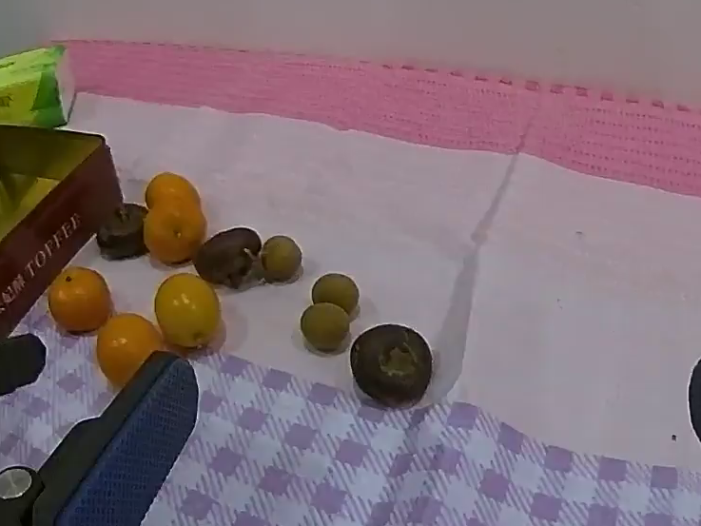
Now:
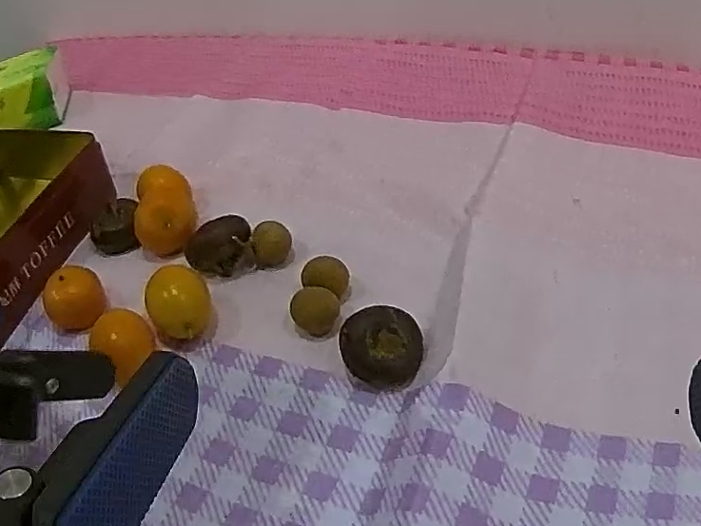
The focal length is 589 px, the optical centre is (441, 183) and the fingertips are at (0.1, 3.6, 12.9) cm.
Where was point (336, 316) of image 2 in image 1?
[345, 332]
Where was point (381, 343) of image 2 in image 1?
[393, 361]
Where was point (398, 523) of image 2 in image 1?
out of view
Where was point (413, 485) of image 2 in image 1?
[424, 499]
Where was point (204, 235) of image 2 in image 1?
[216, 246]
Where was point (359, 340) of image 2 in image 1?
[371, 357]
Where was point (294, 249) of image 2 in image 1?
[303, 265]
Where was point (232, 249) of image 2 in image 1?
[243, 262]
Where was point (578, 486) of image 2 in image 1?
[580, 505]
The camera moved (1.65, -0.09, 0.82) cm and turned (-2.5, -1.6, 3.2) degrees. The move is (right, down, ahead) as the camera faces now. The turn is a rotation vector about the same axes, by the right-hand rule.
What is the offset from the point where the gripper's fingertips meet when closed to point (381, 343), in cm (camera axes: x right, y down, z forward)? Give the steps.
In image 1: (393, 361)
Lens distortion: small
Without the rotation = (393, 361) rotated by (2.5, 1.6, -3.2) degrees = (419, 335)
Shift in x = 419 - 381 = 38 px
Pixels from centre = 419 - 441 = -22 px
Depth = (focal length · move right - pixels from centre · move ahead) / shift = (589 · 1.65 - (-22) · 0.82) / 38 = (971.85 - (-18.04)) / 38 = 989.89 / 38 = 26.0 cm
Right of the camera ≈ -2.7 cm
Down from the camera ≈ 7.3 cm
From the fingertips = (right, down, depth) - fingertips = (-2.7, 7.3, 26.0) - (0.1, 3.6, 12.9) = (-2.8, 3.7, 13.1) cm
If I closed now, would that point be between the fingertips? no
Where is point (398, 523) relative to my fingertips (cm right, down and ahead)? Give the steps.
In image 1: out of view, so can't triangulate
Estimated depth ≈ 19.8 cm
Right of the camera ≈ -1.7 cm
Down from the camera ≈ 13.0 cm
From the fingertips = (right, down, depth) - fingertips = (-1.7, 13.0, 19.8) - (0.1, 3.6, 12.9) = (-1.8, 9.4, 6.9) cm
If I closed now, would that point be between the fingertips? no
